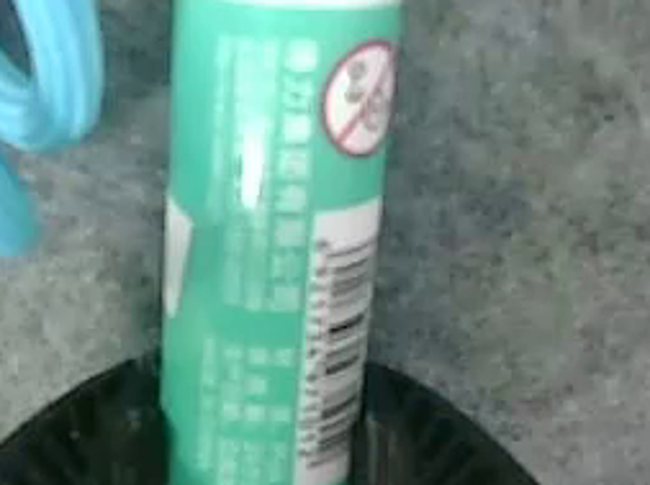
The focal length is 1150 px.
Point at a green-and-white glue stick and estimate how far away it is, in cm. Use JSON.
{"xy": [268, 242], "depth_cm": 10.5}
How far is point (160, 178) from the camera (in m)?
0.12
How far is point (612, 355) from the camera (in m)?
0.12
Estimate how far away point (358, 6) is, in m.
0.10
